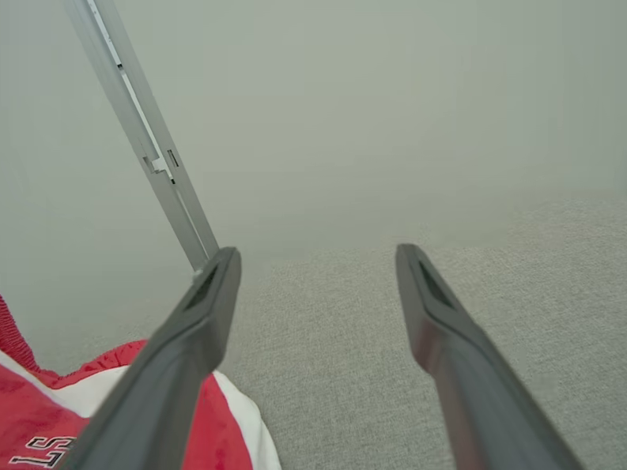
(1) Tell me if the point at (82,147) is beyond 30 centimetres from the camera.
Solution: Yes
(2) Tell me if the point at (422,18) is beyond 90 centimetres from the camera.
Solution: No
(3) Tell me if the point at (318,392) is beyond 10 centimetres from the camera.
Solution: Yes
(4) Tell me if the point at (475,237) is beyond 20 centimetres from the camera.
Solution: Yes
